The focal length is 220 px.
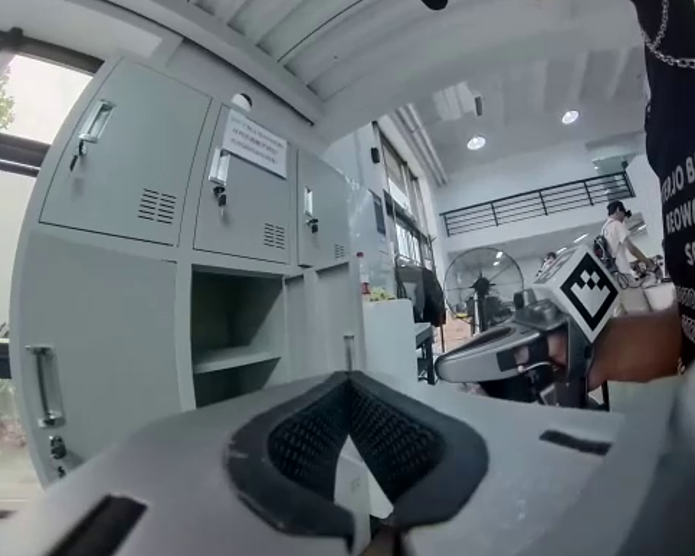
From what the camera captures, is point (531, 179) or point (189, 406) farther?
point (531, 179)

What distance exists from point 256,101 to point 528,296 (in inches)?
64.97

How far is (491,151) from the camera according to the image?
489.9cm

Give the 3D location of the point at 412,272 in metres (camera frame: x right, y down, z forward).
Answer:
(0.739, -0.055, 2.428)

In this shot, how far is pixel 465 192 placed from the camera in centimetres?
585.5

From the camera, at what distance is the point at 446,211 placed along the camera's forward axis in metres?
6.256

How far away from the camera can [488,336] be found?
0.209 metres

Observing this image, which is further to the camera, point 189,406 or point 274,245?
point 274,245

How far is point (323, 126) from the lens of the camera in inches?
60.78

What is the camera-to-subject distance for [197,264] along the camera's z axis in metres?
0.390

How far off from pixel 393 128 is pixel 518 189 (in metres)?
3.845

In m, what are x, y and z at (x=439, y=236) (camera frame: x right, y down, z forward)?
(2.607, -1.146, 5.823)

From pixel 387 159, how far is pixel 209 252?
4.537 meters

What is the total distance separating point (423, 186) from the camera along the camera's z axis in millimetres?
5872

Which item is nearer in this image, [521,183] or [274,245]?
[274,245]

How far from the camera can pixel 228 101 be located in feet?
1.514

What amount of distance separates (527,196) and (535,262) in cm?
180.3
